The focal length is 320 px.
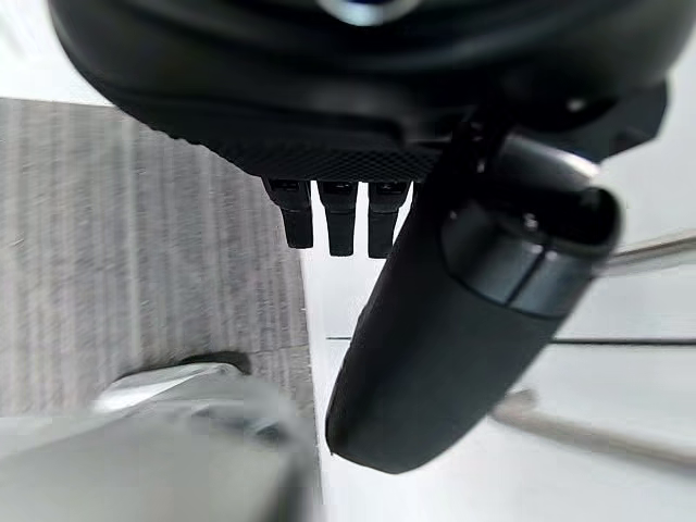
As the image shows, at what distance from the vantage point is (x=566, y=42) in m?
0.038

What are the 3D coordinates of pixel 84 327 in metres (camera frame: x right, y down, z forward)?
(-0.455, 0.084, 0.526)

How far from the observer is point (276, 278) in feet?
2.119

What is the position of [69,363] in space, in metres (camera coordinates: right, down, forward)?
(-0.468, 0.139, 0.511)

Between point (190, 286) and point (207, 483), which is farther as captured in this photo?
point (190, 286)

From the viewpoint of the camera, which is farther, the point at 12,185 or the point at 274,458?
the point at 12,185

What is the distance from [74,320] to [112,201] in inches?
8.15

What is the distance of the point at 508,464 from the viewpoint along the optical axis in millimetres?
211

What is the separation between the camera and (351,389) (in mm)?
71

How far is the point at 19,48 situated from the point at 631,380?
762mm

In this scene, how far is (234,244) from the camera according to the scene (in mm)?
625

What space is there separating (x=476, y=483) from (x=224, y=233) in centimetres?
56.8

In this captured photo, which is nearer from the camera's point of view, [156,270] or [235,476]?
[235,476]

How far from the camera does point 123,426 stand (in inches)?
4.77

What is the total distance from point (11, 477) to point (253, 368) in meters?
0.511

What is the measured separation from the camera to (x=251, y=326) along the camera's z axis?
0.617 meters

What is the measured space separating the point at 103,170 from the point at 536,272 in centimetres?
72.8

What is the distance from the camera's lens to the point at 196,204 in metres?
0.609

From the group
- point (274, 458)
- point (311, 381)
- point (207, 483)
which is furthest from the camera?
point (311, 381)

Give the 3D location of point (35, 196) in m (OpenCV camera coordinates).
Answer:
(-0.535, -0.130, 0.521)

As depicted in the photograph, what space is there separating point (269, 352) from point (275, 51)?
24.82 inches

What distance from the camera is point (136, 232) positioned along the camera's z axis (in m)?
0.569

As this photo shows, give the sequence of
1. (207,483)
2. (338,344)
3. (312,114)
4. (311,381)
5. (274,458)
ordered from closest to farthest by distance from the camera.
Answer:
(312,114) → (207,483) → (274,458) → (338,344) → (311,381)
